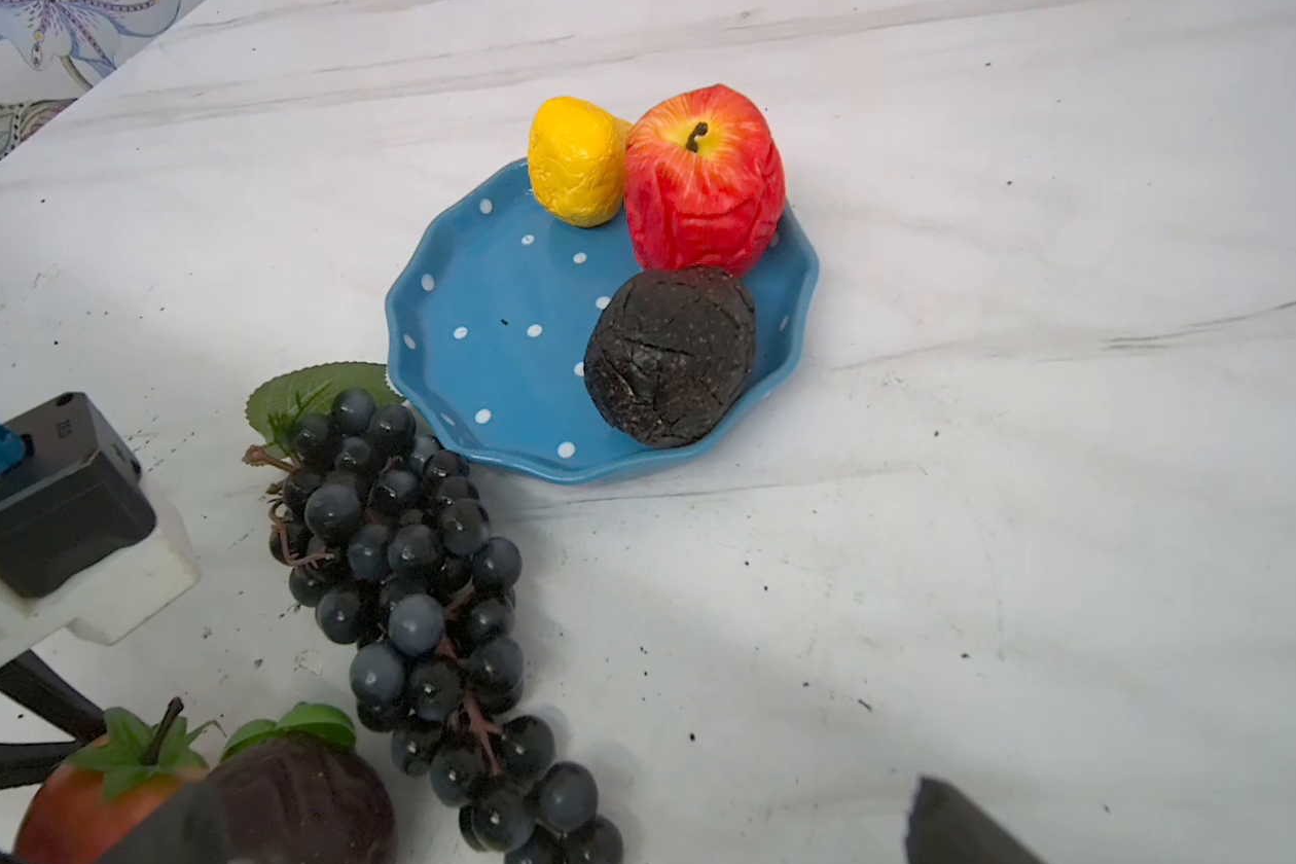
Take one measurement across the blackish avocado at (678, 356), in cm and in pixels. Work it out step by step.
Real size ≈ 5.8 cm
Edges: (599, 317), (744, 389)
Size in pixels = sqrt((744 - 599)^2 + (389 - 317)^2) = 162 px
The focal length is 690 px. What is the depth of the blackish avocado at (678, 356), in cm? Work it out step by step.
Distance from the camera = focal length * real size / size in pixels = 690 * 5.8 / 162 = 24.7 cm
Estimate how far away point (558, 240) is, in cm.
35.7
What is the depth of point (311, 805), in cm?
19.5
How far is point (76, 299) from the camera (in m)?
0.43
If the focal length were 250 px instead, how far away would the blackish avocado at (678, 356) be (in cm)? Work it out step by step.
Distance from the camera = focal length * real size / size in pixels = 250 * 5.8 / 162 = 9.0 cm
